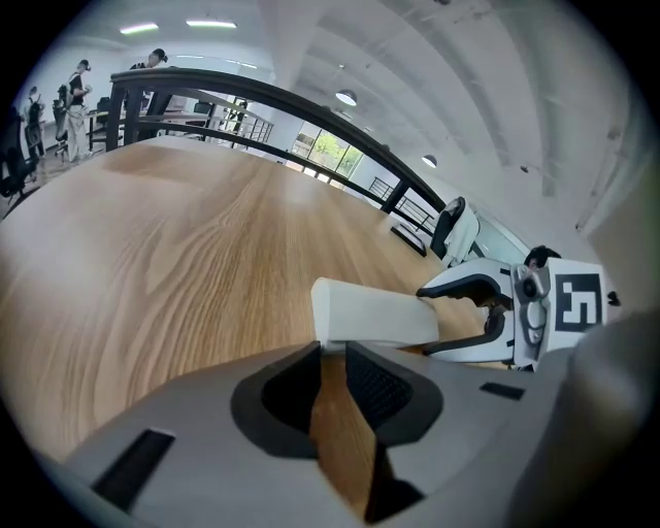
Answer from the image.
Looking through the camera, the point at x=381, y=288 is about 21.8 cm away.
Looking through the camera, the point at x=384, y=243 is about 36.2 cm away.
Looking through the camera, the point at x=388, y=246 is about 36.1 cm away.
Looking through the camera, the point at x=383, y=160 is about 64.5 cm away.
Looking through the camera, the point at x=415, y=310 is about 14.7 cm away.
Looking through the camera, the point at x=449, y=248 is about 72.6 cm away.
